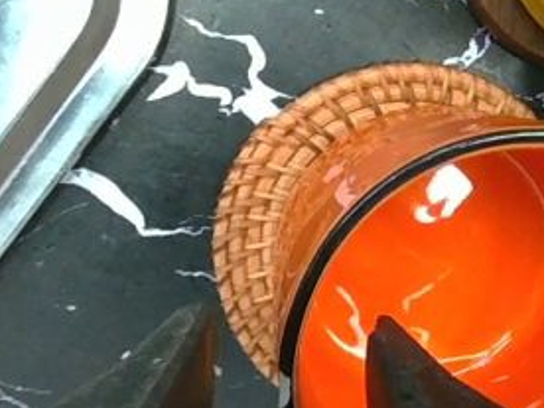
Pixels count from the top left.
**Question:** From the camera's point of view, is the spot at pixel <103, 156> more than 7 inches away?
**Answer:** yes

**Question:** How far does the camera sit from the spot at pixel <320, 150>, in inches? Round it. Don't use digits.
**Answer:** eight inches

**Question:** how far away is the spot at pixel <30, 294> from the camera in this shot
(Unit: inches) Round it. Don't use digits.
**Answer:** nine inches

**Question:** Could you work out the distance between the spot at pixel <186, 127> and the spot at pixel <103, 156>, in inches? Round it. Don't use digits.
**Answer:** one inch

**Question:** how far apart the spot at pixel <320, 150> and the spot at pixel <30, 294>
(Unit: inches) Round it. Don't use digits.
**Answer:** four inches

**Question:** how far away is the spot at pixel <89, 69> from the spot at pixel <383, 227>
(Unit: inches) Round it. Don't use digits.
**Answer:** three inches

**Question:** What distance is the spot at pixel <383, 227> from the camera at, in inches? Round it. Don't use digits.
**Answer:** eight inches

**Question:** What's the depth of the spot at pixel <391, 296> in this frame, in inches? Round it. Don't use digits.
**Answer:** eight inches

